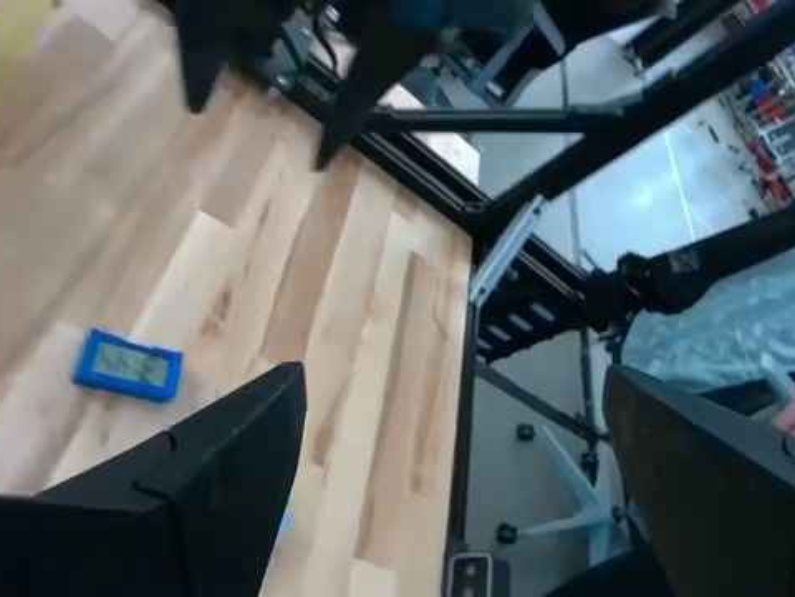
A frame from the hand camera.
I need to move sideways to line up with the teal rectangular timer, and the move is 19.8 centimetres to the left.
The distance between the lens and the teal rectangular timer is 35.5 centimetres.
